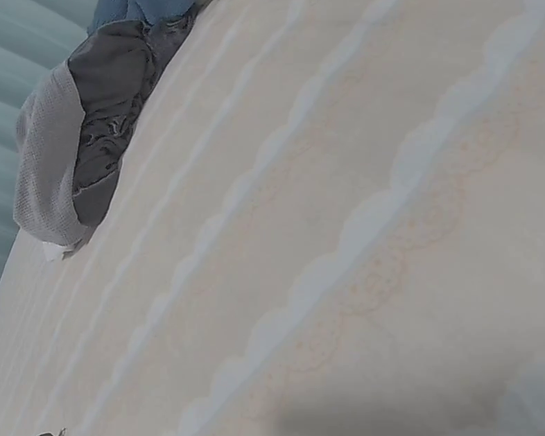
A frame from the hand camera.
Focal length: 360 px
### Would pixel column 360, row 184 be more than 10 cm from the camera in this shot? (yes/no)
yes

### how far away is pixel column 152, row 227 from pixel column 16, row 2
148.0 cm

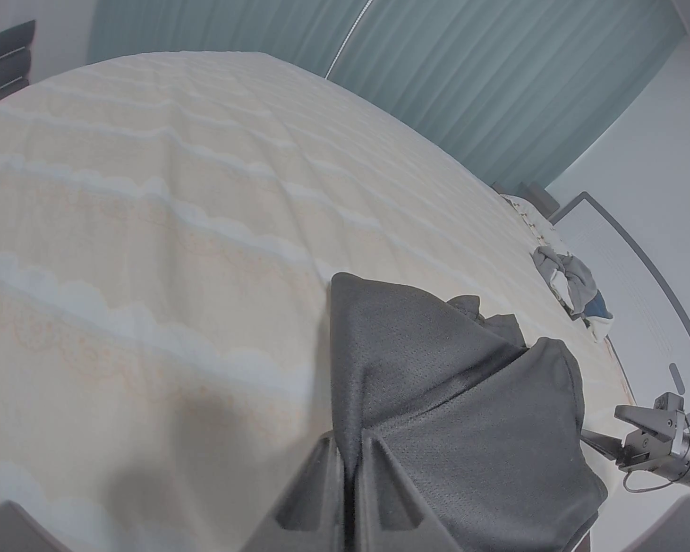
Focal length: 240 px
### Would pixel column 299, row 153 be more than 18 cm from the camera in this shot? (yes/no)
yes

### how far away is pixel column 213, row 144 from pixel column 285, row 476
24.2 cm

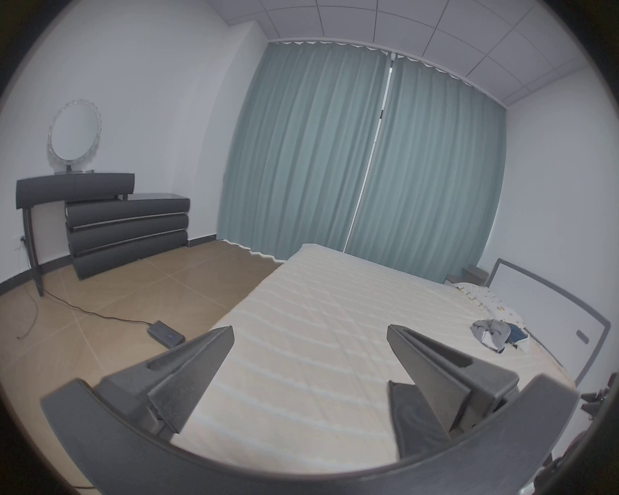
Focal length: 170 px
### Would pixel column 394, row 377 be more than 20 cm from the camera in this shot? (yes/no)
yes

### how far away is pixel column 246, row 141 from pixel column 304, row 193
97.4 cm

